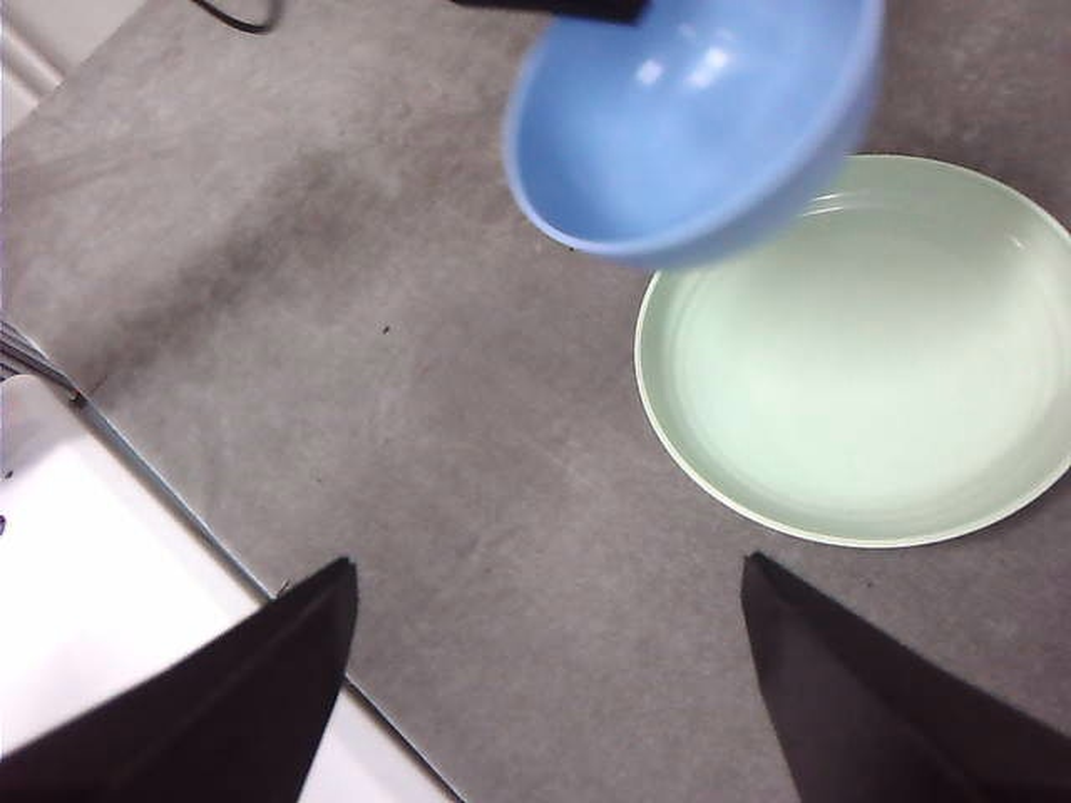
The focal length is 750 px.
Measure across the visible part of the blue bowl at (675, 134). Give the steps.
Physical size ≈ 13.5 cm
Edges: (504, 134), (862, 134)
Size in the image = 862 − 504 = 358 px
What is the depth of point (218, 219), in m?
0.540
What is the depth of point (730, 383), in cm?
37.1
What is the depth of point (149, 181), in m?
0.583
